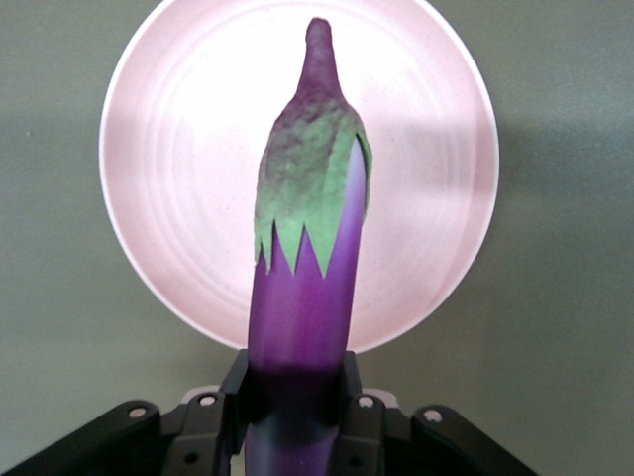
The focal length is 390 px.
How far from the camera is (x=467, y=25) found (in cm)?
18.5

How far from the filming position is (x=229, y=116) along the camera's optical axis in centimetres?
20.3

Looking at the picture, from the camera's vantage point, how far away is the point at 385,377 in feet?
0.799

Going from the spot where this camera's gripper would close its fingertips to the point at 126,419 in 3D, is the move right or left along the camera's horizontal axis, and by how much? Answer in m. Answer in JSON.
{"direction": "left", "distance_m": 0.044}

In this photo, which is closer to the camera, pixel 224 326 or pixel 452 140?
pixel 452 140

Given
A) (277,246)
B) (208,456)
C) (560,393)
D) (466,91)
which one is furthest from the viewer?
(560,393)

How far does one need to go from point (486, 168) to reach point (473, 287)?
0.234 ft

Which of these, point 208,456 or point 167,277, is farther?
point 167,277

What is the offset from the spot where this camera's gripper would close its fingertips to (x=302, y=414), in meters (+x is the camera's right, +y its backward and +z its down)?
(0.005, 0.037, -0.005)

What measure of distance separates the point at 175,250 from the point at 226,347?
75mm

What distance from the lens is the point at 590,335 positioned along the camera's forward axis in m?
0.224

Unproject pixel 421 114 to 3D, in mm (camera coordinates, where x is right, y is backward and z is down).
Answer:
(51, -193, -64)

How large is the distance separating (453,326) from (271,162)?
0.168 metres

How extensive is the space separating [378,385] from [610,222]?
16.2 centimetres

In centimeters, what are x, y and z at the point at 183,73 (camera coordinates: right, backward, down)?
(-6.9, -19.3, -8.5)

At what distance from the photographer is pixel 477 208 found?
193mm

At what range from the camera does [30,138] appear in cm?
22.3

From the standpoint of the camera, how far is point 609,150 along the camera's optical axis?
0.196 m

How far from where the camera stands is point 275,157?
0.112m

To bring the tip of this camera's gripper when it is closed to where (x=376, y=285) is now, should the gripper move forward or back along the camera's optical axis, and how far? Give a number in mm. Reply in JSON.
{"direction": "forward", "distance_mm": 53}

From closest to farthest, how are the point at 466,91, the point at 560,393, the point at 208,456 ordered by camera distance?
the point at 208,456, the point at 466,91, the point at 560,393

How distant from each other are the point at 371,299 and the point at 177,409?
0.411 feet

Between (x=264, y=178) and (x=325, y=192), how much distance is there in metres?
0.019

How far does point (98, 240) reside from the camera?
237 millimetres

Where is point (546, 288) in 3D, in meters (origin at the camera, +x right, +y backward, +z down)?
(0.130, -0.218, 0.026)

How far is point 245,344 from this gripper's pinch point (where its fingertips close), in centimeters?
6.1
